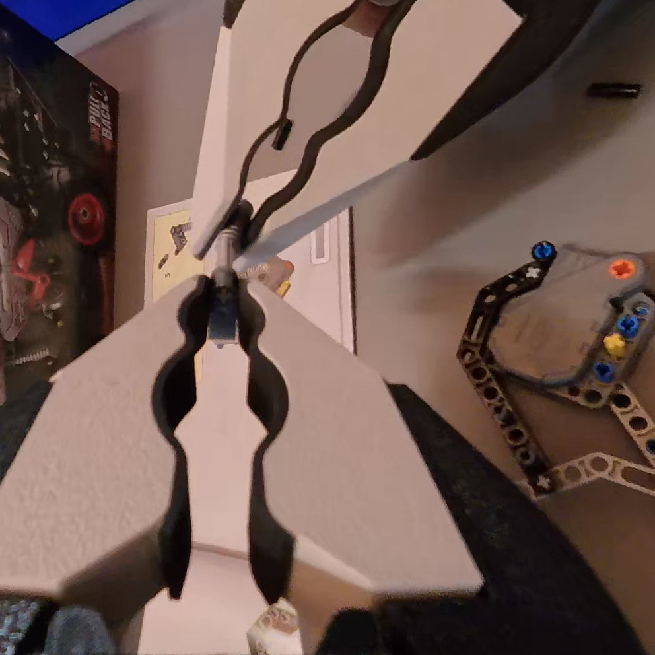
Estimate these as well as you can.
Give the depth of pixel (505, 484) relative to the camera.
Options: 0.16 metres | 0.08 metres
0.08 metres
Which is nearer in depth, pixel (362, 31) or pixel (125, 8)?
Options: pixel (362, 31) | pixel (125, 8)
pixel (362, 31)
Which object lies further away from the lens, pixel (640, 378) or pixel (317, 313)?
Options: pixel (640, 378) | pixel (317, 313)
pixel (317, 313)
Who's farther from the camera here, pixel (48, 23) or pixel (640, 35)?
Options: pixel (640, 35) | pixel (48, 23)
pixel (48, 23)
